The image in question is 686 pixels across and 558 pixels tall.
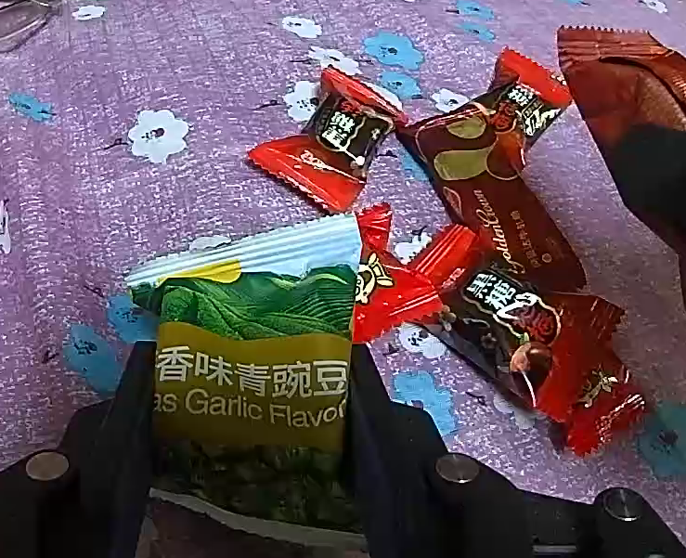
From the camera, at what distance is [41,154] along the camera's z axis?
0.181m

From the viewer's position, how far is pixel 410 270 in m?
0.157

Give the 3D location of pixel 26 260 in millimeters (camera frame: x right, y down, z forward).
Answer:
(-97, -4, 157)

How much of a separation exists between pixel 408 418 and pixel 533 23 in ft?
0.856

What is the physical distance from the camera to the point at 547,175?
20.8 centimetres

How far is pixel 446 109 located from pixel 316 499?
0.561 feet

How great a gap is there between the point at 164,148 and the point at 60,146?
40 mm

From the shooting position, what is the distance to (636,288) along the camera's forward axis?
181mm

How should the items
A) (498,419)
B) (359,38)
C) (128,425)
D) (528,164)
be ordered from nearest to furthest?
(128,425)
(498,419)
(528,164)
(359,38)

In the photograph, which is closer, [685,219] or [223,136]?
[685,219]

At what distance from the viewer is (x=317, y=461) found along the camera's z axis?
102mm

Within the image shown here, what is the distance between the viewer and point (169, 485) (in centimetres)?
10.3

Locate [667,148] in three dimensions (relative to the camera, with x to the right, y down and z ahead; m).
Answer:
(0.069, -0.024, 0.103)

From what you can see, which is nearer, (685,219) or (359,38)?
(685,219)

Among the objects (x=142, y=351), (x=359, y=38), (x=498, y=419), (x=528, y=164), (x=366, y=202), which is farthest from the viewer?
(x=359, y=38)

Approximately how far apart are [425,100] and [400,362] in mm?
118

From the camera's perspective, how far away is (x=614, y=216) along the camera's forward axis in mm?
199

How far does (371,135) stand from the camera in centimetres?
19.1

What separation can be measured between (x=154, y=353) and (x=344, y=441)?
0.042m

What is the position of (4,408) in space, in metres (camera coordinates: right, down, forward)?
(-0.089, 0.038, 0.132)

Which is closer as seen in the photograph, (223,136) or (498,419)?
(498,419)

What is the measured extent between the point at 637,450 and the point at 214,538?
0.385 ft

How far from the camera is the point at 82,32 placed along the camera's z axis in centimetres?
22.9
